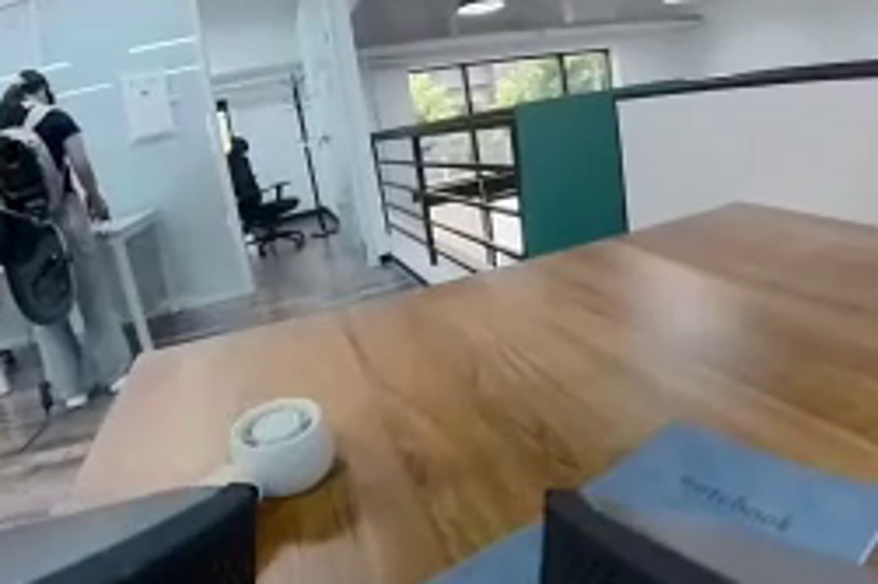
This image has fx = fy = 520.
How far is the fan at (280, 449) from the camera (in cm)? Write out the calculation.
Actual size ≈ 7.2 cm
Edge pixels: (229, 449), (334, 449)
Size in pixels = 334 − 229 = 105 px
Distance = focal length × actual size / size in pixels = 520 × 7.2 / 105 = 35.7 cm
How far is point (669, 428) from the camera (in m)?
0.33
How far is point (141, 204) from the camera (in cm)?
342.4
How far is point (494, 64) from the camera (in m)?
5.88
